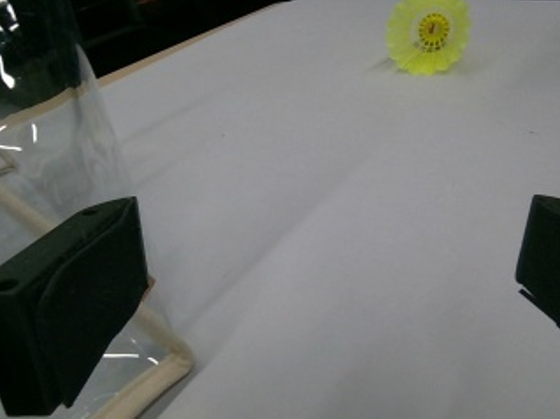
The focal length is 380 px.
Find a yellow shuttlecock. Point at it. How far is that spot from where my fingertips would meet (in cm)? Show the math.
Where the fingertips would meet: pixel (339, 215), depth ≈ 11.2 cm
Yellow shuttlecock: pixel (427, 21), depth ≈ 30.4 cm
Ahead = object depth - fingertip depth = 30.4 - 11.2 = 19.2 cm
Right of the fingertips ≈ 8.8 cm
Down from the fingertips ≈ -15.2 cm
Total distance = √(ahead² + right² + down²) = √(19.2² + 8.8² + (-15.2)²) = 26.0 cm
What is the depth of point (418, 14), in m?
0.303
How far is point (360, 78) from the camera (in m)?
0.330
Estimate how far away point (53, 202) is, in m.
0.243
